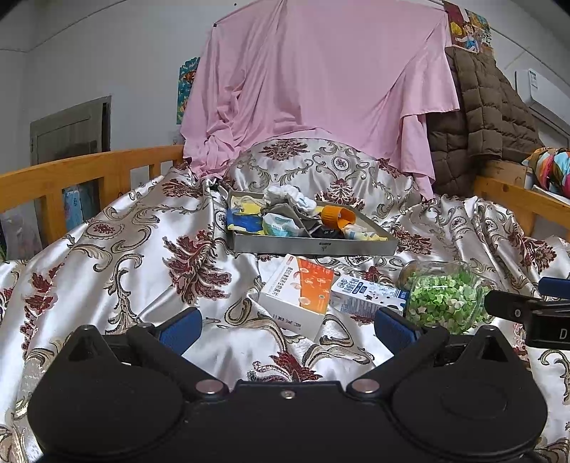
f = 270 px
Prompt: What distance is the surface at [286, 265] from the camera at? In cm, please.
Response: 35.4 centimeters.

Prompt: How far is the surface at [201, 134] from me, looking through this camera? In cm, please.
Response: 109.4 centimeters.

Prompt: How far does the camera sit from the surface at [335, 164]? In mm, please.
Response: 792 millimeters.

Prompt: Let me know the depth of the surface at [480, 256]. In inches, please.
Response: 17.5 inches.

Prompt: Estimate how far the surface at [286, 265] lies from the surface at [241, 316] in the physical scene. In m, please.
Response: 0.110 meters.

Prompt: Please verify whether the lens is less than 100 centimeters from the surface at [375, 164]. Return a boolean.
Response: True

